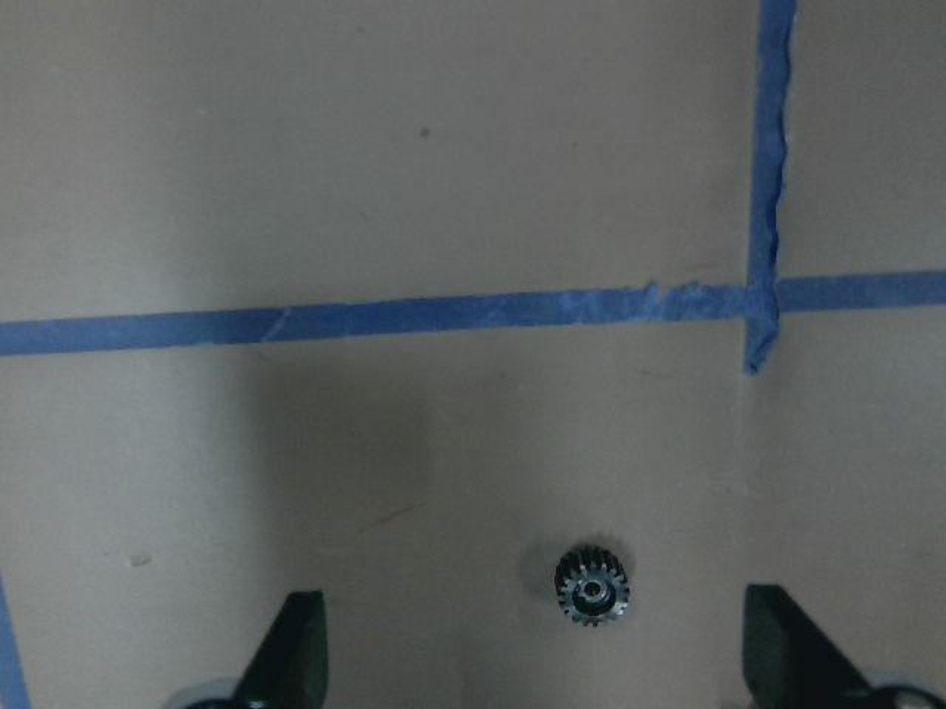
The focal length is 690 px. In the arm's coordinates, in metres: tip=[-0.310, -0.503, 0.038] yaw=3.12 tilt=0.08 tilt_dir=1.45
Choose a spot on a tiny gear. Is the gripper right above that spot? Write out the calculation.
Tiny gear: at (593, 587)
Where the gripper would land: (519, 511)
Gap right in the image: about 0.023 m
Gap up in the image: about -0.024 m
Image right, in the arm's axes = (cos(yaw), sin(yaw)) = (cos(3.12), sin(3.12)) = (-1.000, 0.022)
Image up, in the arm's axes = (-sin(yaw), cos(yaw)) = (-0.022, -1.000)
Move = gap right * image right + gap up * image up = 0.023 * (-1.000, 0.022) + (-0.024) * (-0.022, -1.000) = (-0.022, 0.025) m
New position = tip + move = (-0.310, -0.503) + (-0.022, 0.025) = (-0.332, -0.478) m
Length of the move = sqrt((-0.022)^2 + 0.025^2) = 0.033 m
Lined up (within 0.02 m)? 0.033 >= 0.02, so no
